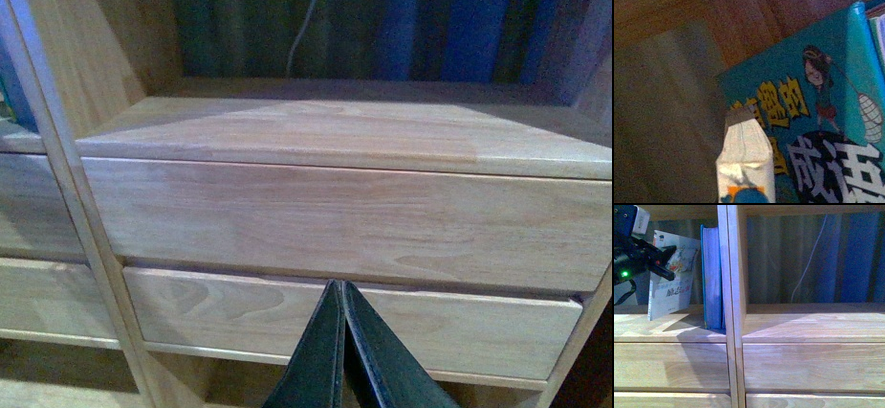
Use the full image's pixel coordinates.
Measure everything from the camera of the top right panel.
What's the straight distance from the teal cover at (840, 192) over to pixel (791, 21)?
11.7cm.
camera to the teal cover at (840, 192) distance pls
15.2cm.
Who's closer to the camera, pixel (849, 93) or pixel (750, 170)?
Pixel (750, 170).
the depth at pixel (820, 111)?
14.3cm.
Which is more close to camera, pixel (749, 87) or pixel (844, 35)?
Pixel (844, 35).
